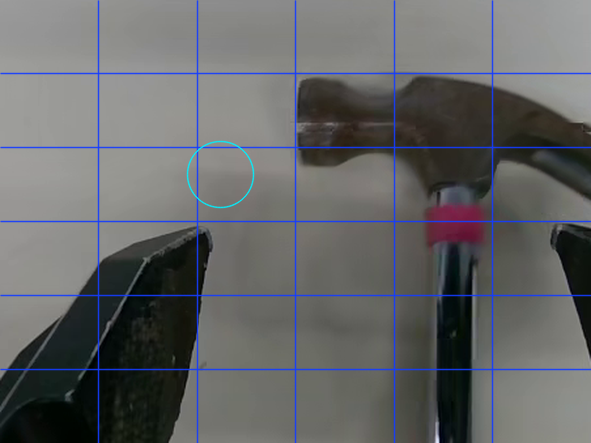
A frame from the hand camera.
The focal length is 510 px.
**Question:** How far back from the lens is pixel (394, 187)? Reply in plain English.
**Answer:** The depth of pixel (394, 187) is 11.9 cm.

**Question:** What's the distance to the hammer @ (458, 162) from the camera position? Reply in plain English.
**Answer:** The depth of the hammer @ (458, 162) is 10.3 cm.

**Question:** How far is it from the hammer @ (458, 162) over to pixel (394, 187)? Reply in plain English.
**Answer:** The hammer @ (458, 162) and pixel (394, 187) sit about 1.9 cm from each other.

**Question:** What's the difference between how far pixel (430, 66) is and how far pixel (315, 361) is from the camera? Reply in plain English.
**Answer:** With pixel (315, 361) set to zero depth, pixel (430, 66) sits at 2.3 cm.

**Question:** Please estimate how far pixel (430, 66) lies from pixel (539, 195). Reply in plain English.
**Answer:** The distance of pixel (430, 66) from pixel (539, 195) is about 4.4 cm.

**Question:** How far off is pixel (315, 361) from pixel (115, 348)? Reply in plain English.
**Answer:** The distance of pixel (115, 348) from pixel (315, 361) is about 5.1 cm.

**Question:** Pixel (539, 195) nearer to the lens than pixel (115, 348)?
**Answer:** No

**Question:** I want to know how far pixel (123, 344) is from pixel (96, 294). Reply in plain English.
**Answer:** Pixel (96, 294) lies at a distance from pixel (123, 344) of about 0.8 cm.

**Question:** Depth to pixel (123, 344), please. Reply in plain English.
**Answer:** Relative to the camera, pixel (123, 344) sits at a depth of 6.6 cm.

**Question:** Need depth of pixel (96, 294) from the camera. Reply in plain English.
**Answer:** From the viewpoint of this photo, pixel (96, 294) is 6.8 cm away.

